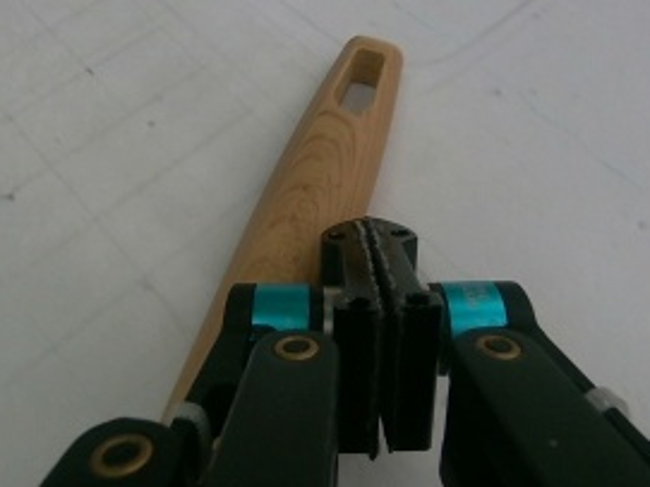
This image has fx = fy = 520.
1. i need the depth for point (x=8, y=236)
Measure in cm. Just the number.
11.8
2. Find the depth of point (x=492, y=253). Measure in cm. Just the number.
12.5
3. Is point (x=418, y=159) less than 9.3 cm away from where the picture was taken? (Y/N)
N
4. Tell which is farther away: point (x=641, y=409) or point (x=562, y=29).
point (x=562, y=29)
